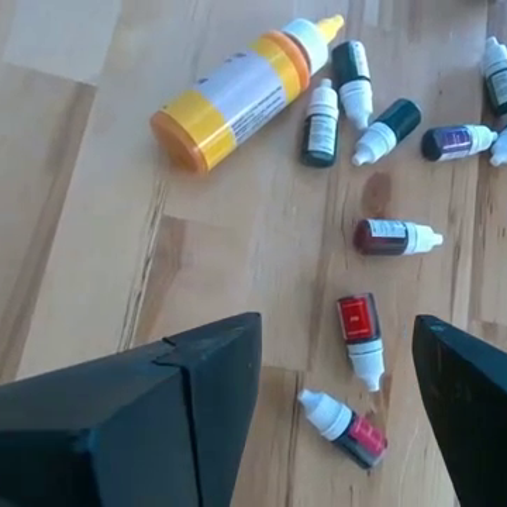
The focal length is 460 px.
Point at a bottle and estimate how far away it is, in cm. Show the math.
Location: (233, 100)
Edge pixels: (232, 56), (275, 113)
Apparent span = √((275 − 232)² + (113 − 56)²) = 71 px
True span ≈ 3.4 cm
Depth = focal length × true span / apparent span = 460 × 3.4 / 71 = 22.0 cm
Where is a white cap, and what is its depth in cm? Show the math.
Location: (327, 413)
Edge pixels: (299, 399), (346, 428)
Apparent span = √((346 − 299)² + (428 − 399)²) = 55 px
True span ≈ 2.6 cm
Depth = focal length × true span / apparent span = 460 × 2.6 / 55 = 21.7 cm
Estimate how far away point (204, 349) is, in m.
0.079
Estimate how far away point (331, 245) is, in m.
0.248
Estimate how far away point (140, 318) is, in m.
0.213
